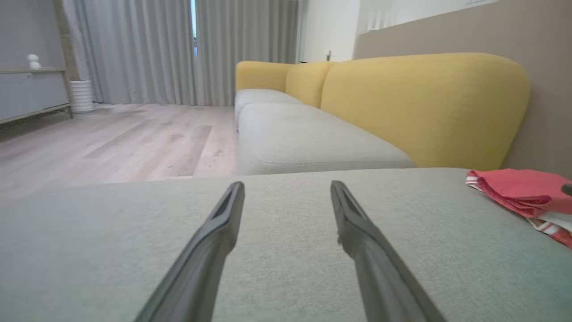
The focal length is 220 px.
Could you work out the distance between the yellow sofa backrest located at column 424, row 103 and pixel column 180, row 83 in cm? Leave out the unit.
Answer:
339.3
What's the distance to the yellow sofa backrest located at column 424, row 103 from the camera position in cm? Leave out the unit.
Answer:
73.1
Can you tell me which is farther away, pixel column 404, row 58 or pixel column 490, row 271?
Answer:
pixel column 404, row 58
Is pixel column 180, row 83 farther from the camera than pixel column 265, row 128, or is it the other way around?
Answer:
pixel column 180, row 83
Is it pixel column 376, row 122 or pixel column 131, row 128 that's closer to the camera?
Answer:
pixel column 376, row 122
How far does pixel column 149, row 203 lie from the point of view of this shot in cm? Leave out the unit.
Answer:
31.2
